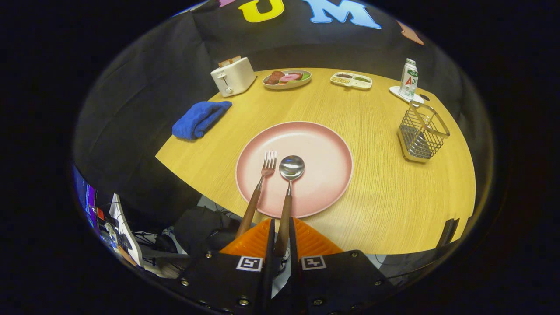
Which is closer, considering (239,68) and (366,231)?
(366,231)

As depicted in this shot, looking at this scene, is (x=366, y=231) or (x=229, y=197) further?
(x=229, y=197)

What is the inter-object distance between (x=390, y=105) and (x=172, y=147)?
0.74 meters

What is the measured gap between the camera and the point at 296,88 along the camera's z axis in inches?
17.33

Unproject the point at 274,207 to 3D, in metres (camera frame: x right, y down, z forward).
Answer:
(-0.014, 0.076, 0.204)

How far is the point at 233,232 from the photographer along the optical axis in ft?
1.76

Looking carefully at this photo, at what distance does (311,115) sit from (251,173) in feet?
0.70

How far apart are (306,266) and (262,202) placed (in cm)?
16.2

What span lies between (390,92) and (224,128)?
1.901ft

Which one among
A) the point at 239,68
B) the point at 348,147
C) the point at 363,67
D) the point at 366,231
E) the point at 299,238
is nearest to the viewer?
the point at 299,238

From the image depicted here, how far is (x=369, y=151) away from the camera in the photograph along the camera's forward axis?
0.23m

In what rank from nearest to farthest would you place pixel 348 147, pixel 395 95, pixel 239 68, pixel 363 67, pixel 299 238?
pixel 299 238 → pixel 348 147 → pixel 395 95 → pixel 239 68 → pixel 363 67

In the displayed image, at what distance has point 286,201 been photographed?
0.618ft

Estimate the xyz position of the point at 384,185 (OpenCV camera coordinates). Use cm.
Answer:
(16.3, 4.1, 18.9)

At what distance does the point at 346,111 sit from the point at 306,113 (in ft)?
0.33

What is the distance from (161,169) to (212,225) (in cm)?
50.0

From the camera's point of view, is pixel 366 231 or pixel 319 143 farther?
pixel 319 143

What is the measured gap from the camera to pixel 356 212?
6.98 inches

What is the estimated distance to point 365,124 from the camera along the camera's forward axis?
27.5 centimetres

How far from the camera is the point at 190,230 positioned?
545 millimetres

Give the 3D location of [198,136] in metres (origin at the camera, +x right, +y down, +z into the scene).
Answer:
(-0.256, -0.093, 0.372)

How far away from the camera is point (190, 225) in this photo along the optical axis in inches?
22.21

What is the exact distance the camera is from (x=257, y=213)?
0.21 m
